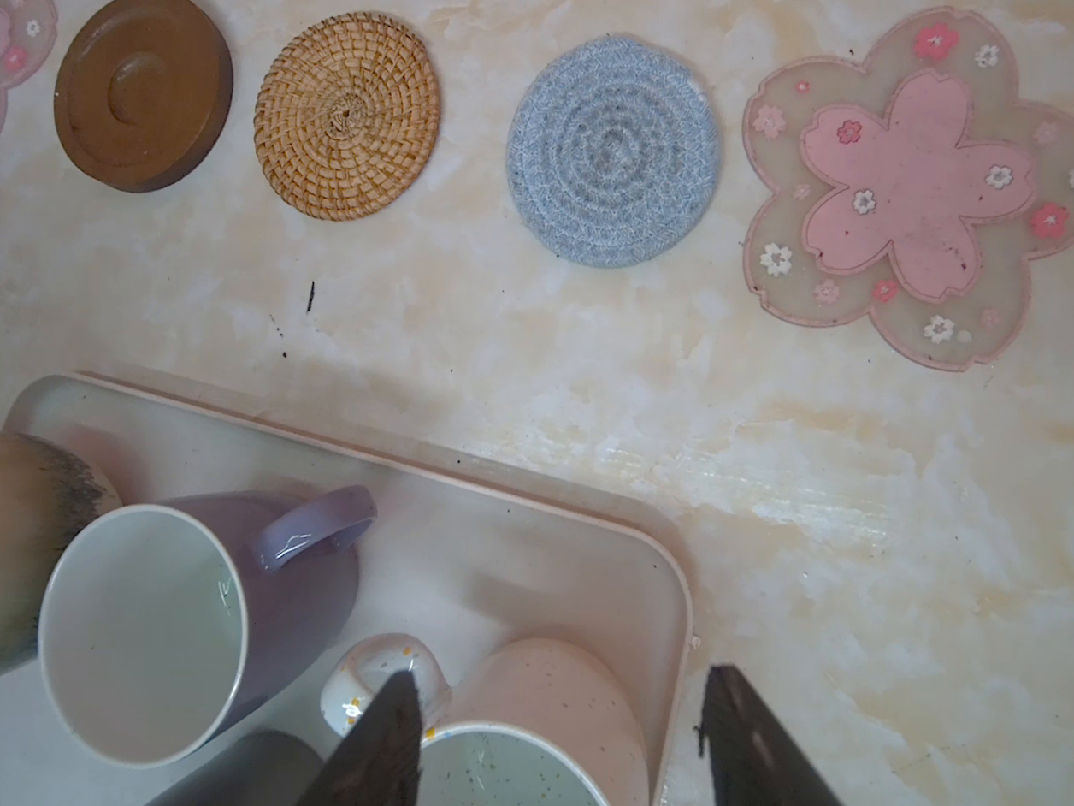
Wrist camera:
[INFO] the pink flower coaster @ x=932, y=180 measured width: 14.2 centimetres.
[INFO] the grey-blue coaster @ x=613, y=141 physical width: 10.4 centimetres.
[INFO] camera range to the lavender mug: 25.4 centimetres.
[INFO] the grey-blue coaster @ x=613, y=141 distance to camera: 28.4 centimetres.
